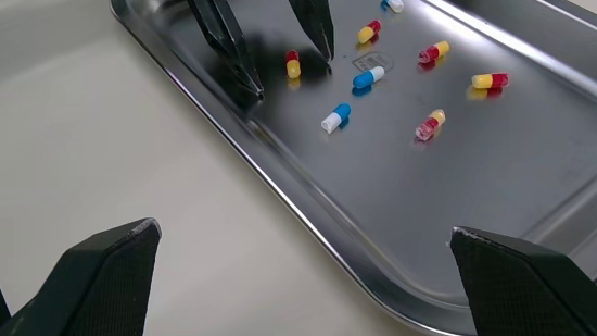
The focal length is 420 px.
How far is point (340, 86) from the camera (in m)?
0.241
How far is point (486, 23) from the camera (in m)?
0.264
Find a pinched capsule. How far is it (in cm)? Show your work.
Position in the image: (427, 129)
Opposite edges: (418, 139), (443, 112)
Span in the image = √((443 - 418)² + (139 - 112)²) = 37 px
Real span ≈ 2.0 cm
Depth = focal length · real span / span in the image = 420 · 2.0 / 37 = 22.7 cm
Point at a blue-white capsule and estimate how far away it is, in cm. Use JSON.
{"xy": [368, 77], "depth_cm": 23.5}
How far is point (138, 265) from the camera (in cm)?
8.8
